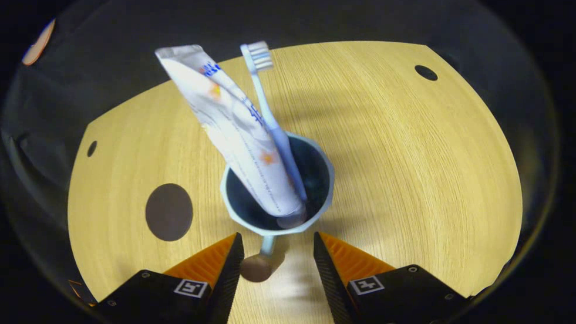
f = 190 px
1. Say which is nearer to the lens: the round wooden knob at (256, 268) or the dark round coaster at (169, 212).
The round wooden knob is in front.
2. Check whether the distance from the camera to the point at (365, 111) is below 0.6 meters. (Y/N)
Y
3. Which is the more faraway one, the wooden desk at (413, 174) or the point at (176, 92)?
The point at (176, 92), it's more distant.
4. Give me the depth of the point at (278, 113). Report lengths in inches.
The camera is 10.3 inches from the point at (278, 113).
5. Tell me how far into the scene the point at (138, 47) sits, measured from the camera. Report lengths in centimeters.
The depth is 20.4 centimeters.
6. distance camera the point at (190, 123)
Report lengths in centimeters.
27.4 centimeters or so.
